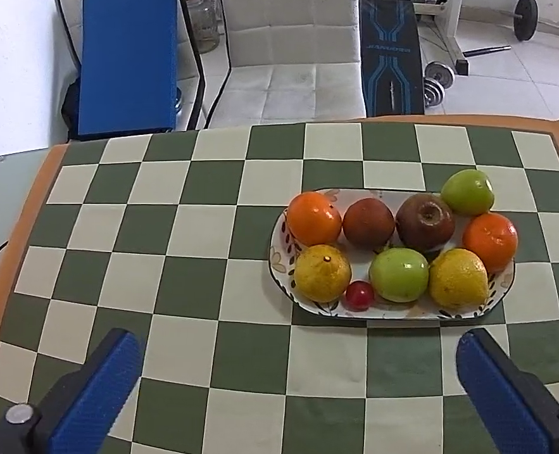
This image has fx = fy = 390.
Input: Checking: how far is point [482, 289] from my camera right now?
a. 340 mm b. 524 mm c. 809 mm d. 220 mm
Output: a
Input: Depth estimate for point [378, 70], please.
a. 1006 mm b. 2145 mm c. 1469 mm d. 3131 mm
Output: c
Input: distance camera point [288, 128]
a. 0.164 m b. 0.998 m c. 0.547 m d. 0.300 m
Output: c
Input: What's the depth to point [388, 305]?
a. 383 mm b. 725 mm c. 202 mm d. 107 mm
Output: a
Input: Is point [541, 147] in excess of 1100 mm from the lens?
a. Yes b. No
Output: b
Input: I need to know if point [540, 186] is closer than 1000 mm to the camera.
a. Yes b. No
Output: a
